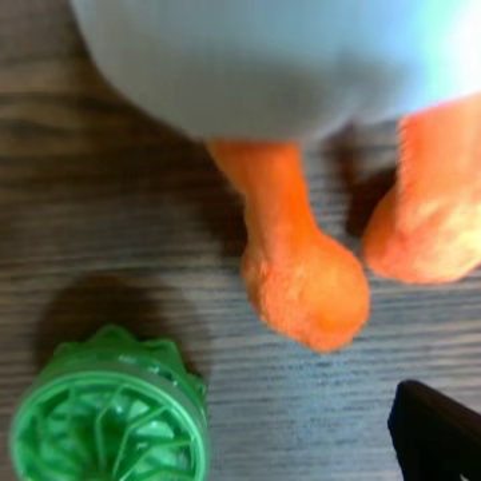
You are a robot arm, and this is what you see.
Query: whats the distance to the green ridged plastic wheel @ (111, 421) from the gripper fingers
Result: 2.1 cm.
